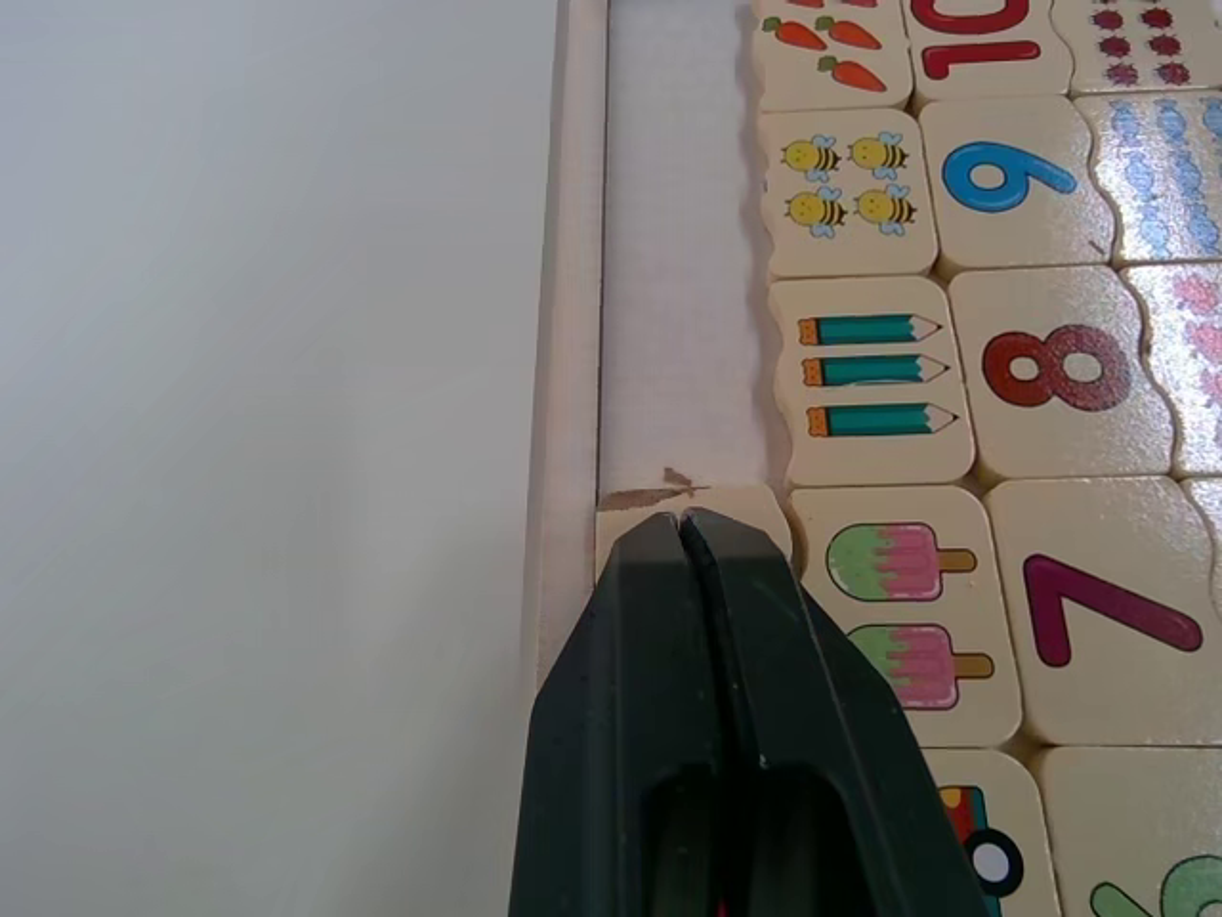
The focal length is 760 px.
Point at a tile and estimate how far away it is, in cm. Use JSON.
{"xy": [1066, 402], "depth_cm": 10.8}
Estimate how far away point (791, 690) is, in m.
0.064
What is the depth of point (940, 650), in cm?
9.7
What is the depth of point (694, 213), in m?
0.131
